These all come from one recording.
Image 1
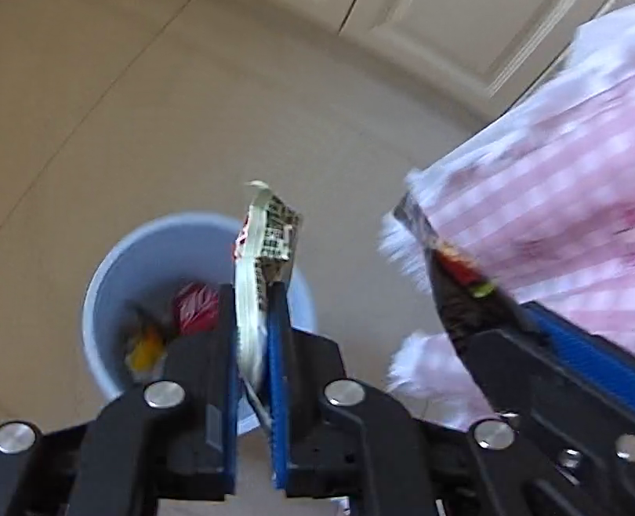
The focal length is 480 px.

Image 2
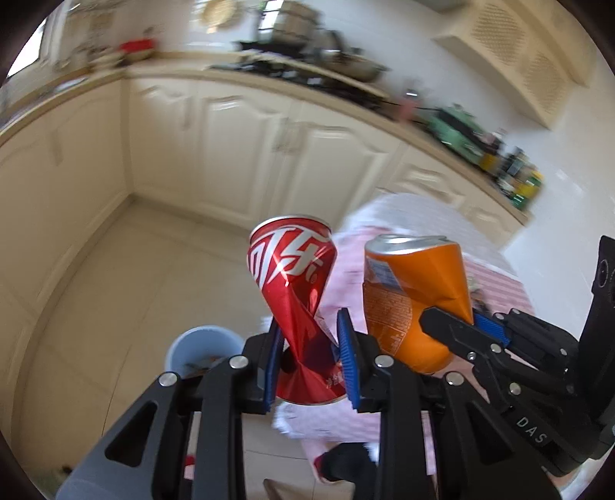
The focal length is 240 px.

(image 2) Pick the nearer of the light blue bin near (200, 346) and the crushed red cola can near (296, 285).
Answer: crushed red cola can
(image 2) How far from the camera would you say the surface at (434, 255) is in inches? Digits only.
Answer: 4.6
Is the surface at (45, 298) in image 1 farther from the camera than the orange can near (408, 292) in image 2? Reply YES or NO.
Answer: YES
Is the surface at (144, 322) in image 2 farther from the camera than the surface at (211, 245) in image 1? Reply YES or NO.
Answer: YES
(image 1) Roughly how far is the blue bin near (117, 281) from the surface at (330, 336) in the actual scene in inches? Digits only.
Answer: 15.7
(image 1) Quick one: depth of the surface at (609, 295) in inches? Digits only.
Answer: 9.6
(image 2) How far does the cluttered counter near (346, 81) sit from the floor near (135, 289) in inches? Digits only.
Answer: 47.2
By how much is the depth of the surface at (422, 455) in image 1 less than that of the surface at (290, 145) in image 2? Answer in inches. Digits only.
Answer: 28.8
